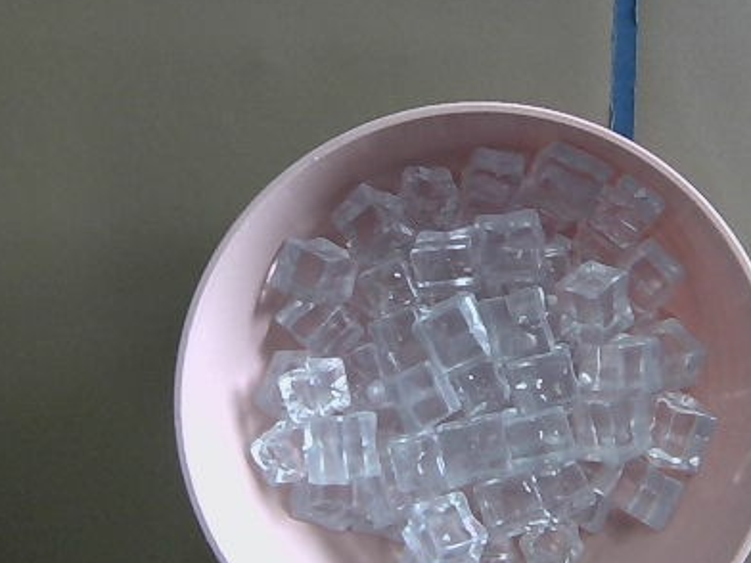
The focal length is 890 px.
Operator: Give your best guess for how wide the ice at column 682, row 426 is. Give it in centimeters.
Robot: 2.3 centimeters.
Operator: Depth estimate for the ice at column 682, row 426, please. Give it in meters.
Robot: 0.333 meters.
